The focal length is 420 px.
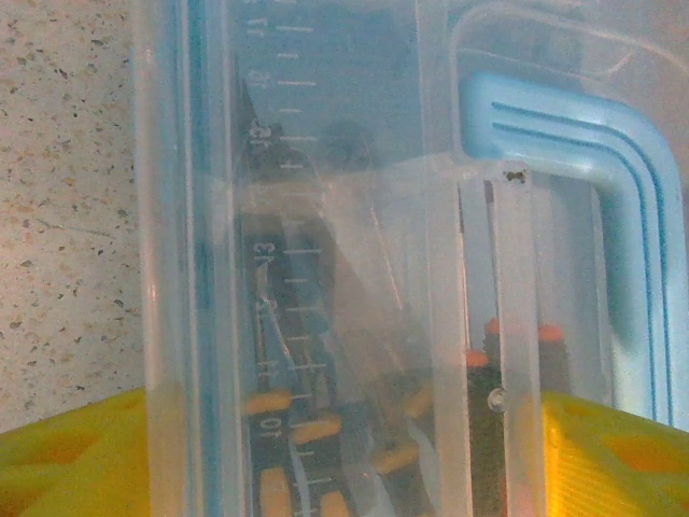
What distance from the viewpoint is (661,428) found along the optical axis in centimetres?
7.1

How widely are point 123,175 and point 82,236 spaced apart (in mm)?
30

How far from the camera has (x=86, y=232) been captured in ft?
0.554

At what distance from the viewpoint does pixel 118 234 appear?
174mm

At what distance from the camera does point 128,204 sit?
6.92 inches

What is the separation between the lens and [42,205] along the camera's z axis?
6.41 inches

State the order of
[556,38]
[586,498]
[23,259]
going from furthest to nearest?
[556,38] → [23,259] → [586,498]

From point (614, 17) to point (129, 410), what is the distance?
1.234ft

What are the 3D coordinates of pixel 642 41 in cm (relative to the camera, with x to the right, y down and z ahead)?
(21.8, -15.8, 30.4)

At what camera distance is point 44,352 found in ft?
0.529

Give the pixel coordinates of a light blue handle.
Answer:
(571, 162)

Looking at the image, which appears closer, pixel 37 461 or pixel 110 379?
pixel 37 461

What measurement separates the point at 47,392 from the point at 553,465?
17.6 centimetres

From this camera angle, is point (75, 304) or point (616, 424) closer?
point (616, 424)

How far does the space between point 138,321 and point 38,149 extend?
0.257 ft

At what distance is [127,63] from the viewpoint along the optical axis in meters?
0.178

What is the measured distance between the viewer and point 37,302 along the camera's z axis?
6.33 inches

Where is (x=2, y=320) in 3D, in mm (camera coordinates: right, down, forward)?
(-129, 24, 156)
